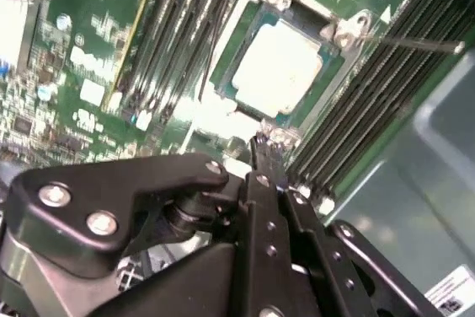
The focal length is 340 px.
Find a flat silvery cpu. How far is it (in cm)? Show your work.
Position in the image: (277, 62)
Edges: (254, 108), (299, 33)
Size in the image = sqrt((299 - 254)^2 + (108 - 33)^2) = 87 px
True size: about 4.9 cm
Distance from the camera = focal length * true size / size in the image = 340 * 4.9 / 87 = 19.1 cm
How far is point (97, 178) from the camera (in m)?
0.083
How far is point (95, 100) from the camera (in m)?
0.214
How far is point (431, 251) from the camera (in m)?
0.159
